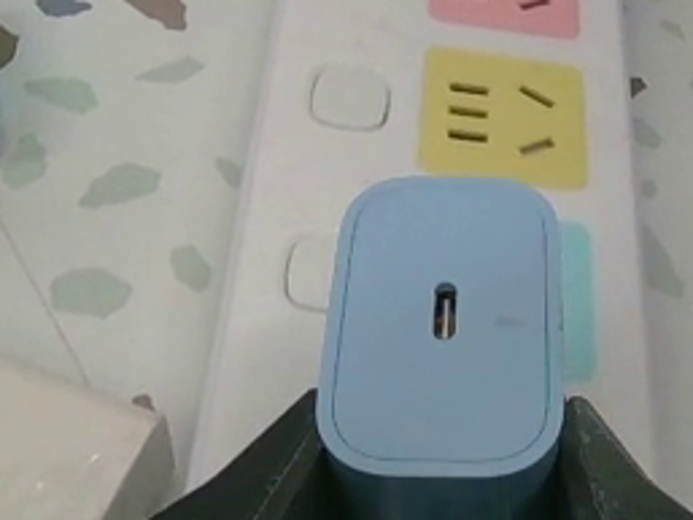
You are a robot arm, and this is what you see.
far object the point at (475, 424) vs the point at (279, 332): The point at (279, 332)
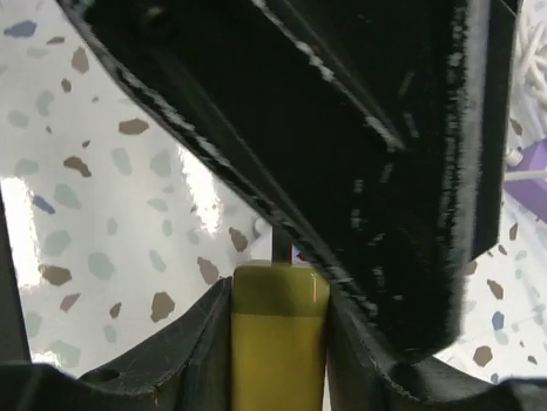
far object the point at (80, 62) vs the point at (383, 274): The point at (80, 62)
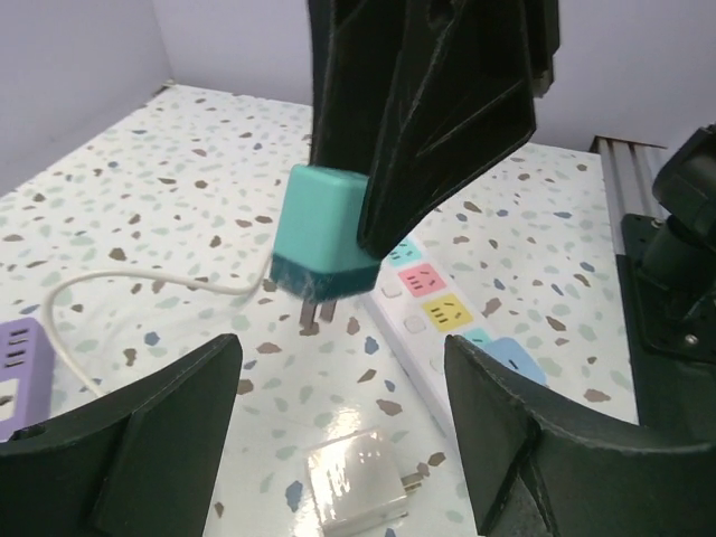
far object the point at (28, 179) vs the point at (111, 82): The point at (111, 82)
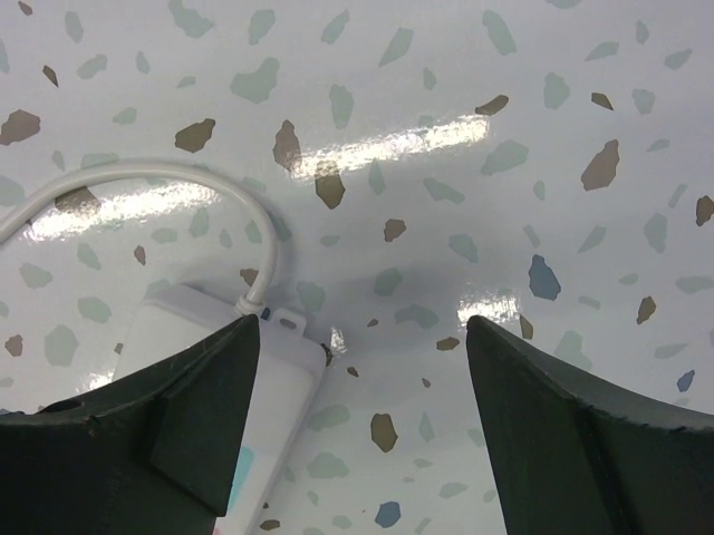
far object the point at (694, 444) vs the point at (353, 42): The point at (353, 42)
